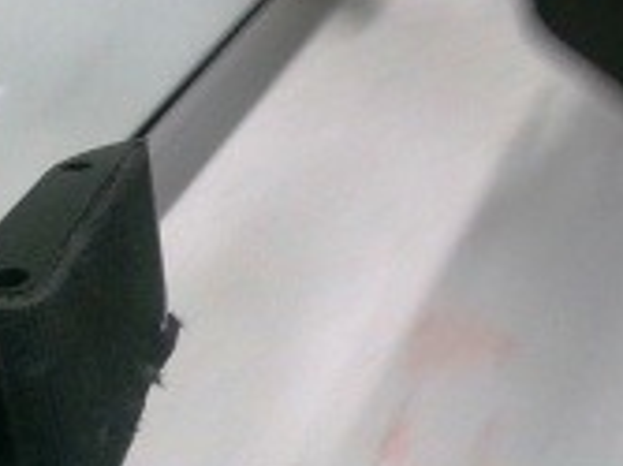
Nearer to camera: the spot at (x=598, y=65), or the spot at (x=453, y=318)? -> the spot at (x=598, y=65)
Depth to the spot at (x=106, y=136), please. No need to be exact. -> 20 centimeters
depth of the spot at (x=557, y=76)
No need to be exact. -> 27 centimeters
The spot at (x=207, y=449) or the spot at (x=535, y=76): which one is farther away from the camera? -> the spot at (x=535, y=76)
